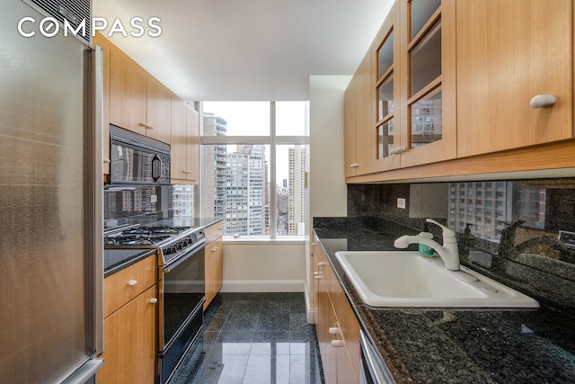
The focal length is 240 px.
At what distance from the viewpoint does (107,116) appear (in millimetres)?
1507

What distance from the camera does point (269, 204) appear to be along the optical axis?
11.1 ft

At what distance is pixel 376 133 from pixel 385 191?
3.00ft

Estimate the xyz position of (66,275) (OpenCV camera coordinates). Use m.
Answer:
(-0.70, 0.27, 0.77)

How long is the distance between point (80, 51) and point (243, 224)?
2.70m

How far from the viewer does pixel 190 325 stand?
1.94 meters

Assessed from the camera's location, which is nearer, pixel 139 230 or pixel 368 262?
pixel 368 262

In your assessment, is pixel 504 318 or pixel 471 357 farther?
pixel 504 318

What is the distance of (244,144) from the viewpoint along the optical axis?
3334mm

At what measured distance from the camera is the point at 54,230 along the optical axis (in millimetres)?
732

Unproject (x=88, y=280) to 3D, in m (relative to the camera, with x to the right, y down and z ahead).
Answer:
(-0.70, 0.31, 0.85)

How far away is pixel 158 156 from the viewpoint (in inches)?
80.8

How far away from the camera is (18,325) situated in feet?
2.07

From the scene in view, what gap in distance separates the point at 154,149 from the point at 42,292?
1.50 metres

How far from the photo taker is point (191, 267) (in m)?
2.01

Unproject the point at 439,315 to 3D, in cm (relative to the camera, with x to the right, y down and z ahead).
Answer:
(43, 35, 69)

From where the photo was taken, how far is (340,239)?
1.75 metres

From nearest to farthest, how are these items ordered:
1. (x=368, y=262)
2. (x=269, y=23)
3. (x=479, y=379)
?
(x=479, y=379), (x=368, y=262), (x=269, y=23)

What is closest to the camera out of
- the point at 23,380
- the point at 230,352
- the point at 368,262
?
the point at 23,380

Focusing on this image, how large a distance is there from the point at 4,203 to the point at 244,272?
8.85 ft

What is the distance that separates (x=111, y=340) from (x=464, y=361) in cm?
139

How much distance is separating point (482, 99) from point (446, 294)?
797 mm

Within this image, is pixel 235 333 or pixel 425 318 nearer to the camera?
pixel 425 318
